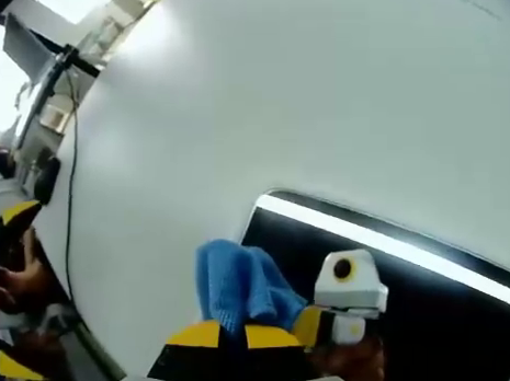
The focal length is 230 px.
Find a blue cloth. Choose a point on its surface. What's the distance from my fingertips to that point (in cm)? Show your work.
Where the fingertips would meet: pixel (241, 312), depth ≈ 12.8 cm
Blue cloth: pixel (242, 286), depth ≈ 11.0 cm
Ahead = object depth - fingertip depth = 11.0 - 12.8 = -1.8 cm
Right of the fingertips ≈ -0.1 cm
Down from the fingertips ≈ -2.2 cm
Distance = sqrt(ahead^2 + right^2 + down^2) = sqrt((-1.8)^2 + (-0.1)^2 + (-2.2)^2) = 2.8 cm
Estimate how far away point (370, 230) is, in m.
0.107
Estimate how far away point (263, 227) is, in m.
0.138
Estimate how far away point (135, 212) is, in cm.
20.8
